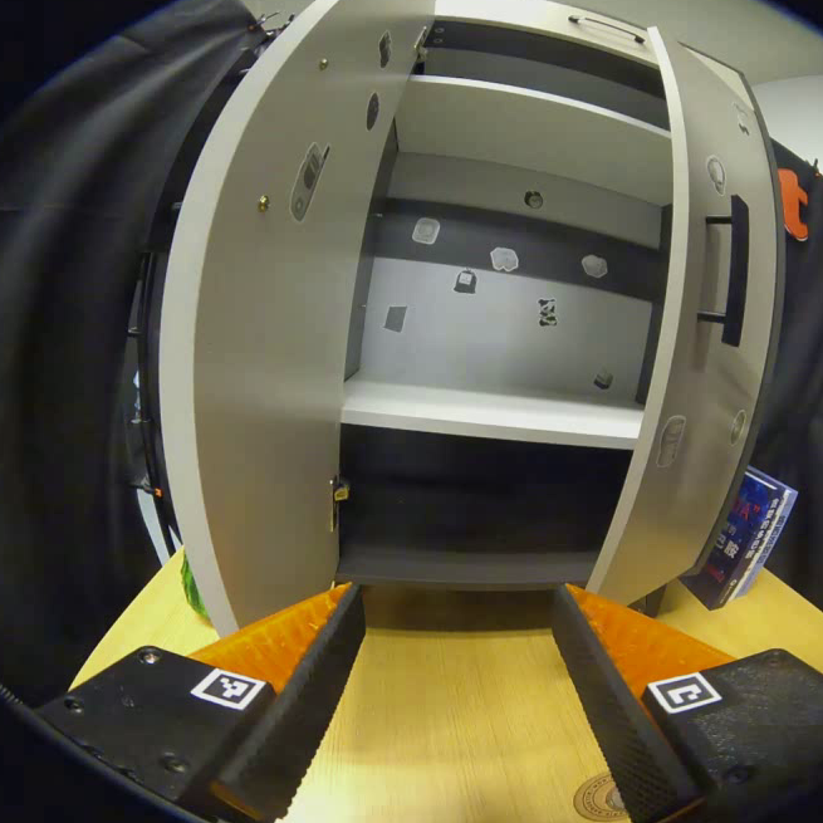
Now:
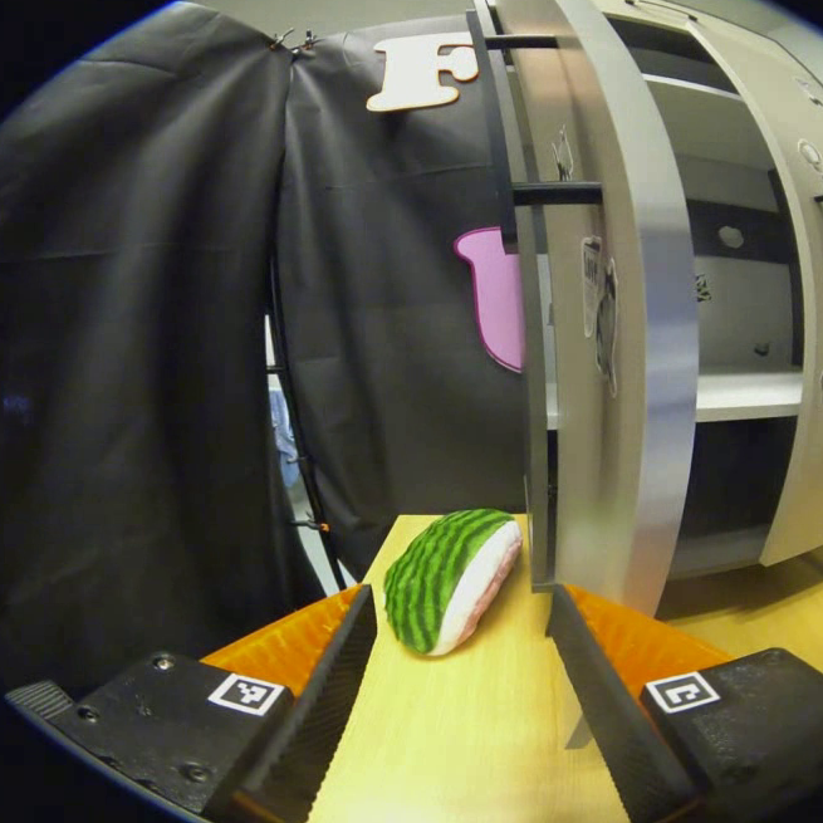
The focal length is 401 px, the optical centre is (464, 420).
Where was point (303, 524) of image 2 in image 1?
[140, 487]
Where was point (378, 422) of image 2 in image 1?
hidden
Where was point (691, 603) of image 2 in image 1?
[467, 618]
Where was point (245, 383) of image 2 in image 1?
[104, 343]
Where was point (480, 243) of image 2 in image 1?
hidden
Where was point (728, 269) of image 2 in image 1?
[583, 298]
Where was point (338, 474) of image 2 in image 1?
hidden
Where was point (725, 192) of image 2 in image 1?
[604, 223]
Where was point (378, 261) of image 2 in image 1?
hidden
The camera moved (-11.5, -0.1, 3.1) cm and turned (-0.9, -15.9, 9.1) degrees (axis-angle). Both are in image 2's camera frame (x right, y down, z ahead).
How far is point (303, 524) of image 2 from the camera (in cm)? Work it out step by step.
Match in image 1: (140, 487)
Lens distortion: too large to triangulate
Depth: about 70.6 cm
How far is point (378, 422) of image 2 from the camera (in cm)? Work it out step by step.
Match in image 1: hidden, so can't triangulate
Depth: about 69.6 cm
